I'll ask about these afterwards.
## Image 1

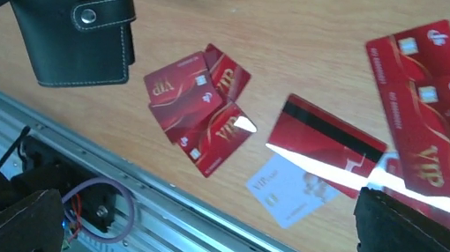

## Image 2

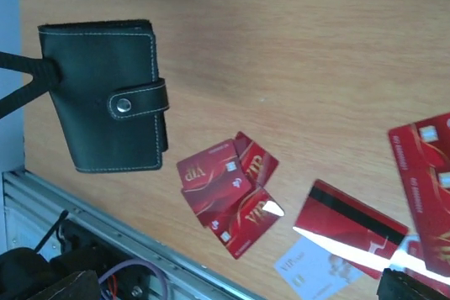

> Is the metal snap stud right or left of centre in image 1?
Left.
